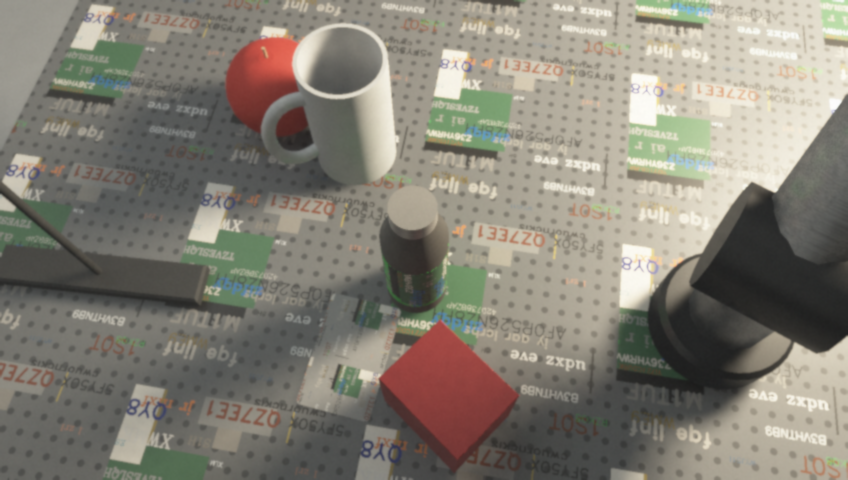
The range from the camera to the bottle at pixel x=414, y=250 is 41.6 cm.
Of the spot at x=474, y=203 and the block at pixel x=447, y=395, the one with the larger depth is the spot at x=474, y=203.
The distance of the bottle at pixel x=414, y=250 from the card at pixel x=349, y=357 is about 11.9 cm.
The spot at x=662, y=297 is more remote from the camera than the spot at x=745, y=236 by 10.5 cm.
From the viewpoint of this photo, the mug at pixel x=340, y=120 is 47.2 cm away.
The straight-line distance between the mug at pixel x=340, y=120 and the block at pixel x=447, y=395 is 20.1 cm.
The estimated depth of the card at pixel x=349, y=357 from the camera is 49.1 cm.
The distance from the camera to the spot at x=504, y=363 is 48.8 cm.
